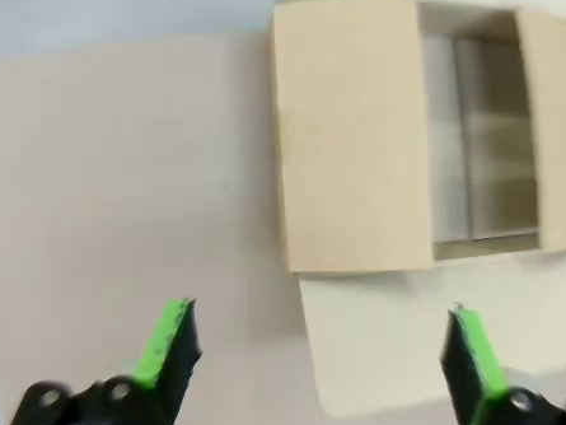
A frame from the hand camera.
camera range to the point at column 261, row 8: 1.308 m
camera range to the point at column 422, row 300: 0.386 m
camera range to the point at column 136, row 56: 0.475 m
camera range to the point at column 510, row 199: 0.517 m
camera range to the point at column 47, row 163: 0.470 m
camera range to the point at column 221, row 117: 0.487 m
